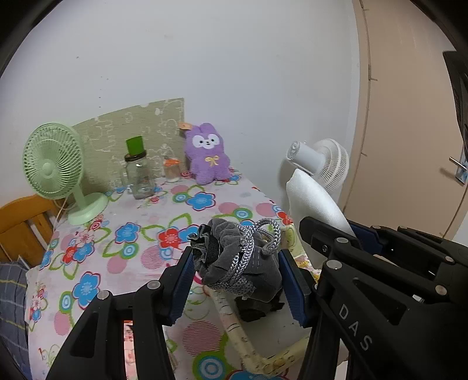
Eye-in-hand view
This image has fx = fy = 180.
> I need to know whether the grey drawstring pouch is too wide for fingers that open to 10 cm. Is it? Return a boolean.
False
> To head to the grey drawstring pouch, should the white fan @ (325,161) move down or up in the image?
down
> Toward the white fan: does the grey drawstring pouch go closer to the camera or farther from the camera?
farther
> For a robot that picked up the white fan, which way would it carry it to reach the grey drawstring pouch, left or right in the frame?
left
